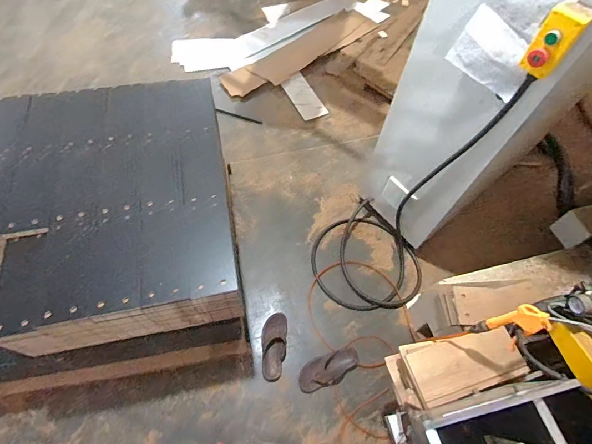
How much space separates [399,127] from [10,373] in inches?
66.41

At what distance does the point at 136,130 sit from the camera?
1.253 m

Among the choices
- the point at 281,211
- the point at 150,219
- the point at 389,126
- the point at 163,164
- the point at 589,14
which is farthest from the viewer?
the point at 281,211

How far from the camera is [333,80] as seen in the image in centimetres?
217.1

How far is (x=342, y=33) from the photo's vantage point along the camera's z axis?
230.6cm

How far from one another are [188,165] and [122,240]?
320 mm

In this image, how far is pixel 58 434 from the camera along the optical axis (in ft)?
4.057

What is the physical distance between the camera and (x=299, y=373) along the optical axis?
136.4cm

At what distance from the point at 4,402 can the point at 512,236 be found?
2.296 meters

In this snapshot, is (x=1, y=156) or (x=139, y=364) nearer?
(x=1, y=156)

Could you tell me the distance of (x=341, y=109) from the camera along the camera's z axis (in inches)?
85.26

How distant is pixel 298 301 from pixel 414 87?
947 millimetres

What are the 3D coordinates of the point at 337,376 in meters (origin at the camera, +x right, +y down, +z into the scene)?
(0.164, 0.606, 1.368)

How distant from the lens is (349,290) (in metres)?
1.570

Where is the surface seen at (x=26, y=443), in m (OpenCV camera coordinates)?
(-0.943, 0.775, 1.219)

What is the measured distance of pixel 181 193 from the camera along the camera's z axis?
111.6 centimetres

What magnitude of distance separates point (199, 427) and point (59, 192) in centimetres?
95.6

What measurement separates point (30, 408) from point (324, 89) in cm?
211.5

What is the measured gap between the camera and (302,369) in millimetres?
1365

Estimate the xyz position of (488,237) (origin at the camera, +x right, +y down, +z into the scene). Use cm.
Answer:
(95.3, 7.6, 172.1)

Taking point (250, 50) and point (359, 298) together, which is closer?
point (359, 298)

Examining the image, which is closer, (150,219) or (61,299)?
(61,299)

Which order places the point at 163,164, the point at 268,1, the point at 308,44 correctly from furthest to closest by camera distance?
the point at 268,1 > the point at 308,44 > the point at 163,164
